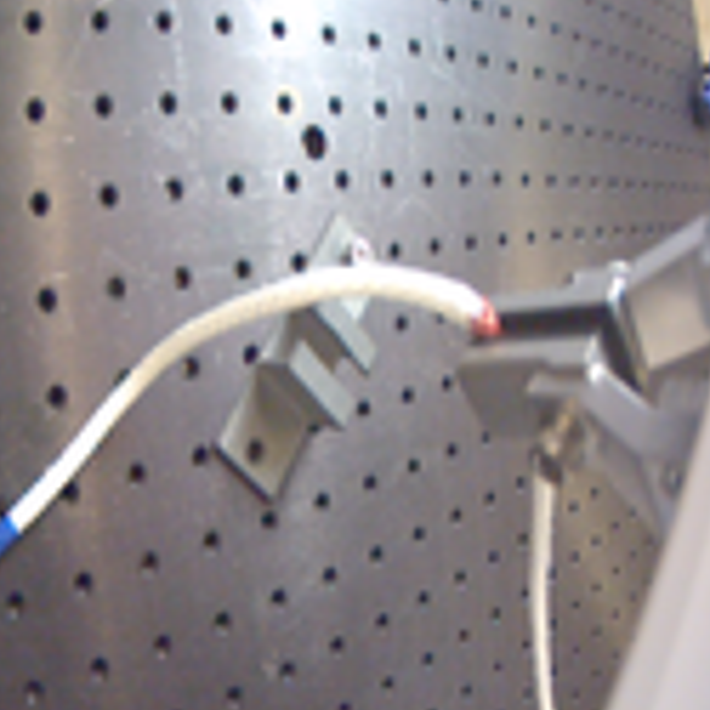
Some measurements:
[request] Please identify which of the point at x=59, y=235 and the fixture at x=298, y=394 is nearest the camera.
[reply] the point at x=59, y=235
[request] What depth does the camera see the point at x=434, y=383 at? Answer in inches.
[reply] 10.7 in
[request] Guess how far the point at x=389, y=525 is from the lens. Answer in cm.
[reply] 25.8 cm
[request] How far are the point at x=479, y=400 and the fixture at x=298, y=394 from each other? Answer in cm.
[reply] 9.7 cm
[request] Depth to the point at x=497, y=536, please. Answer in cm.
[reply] 29.9 cm
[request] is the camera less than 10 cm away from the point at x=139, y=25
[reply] no
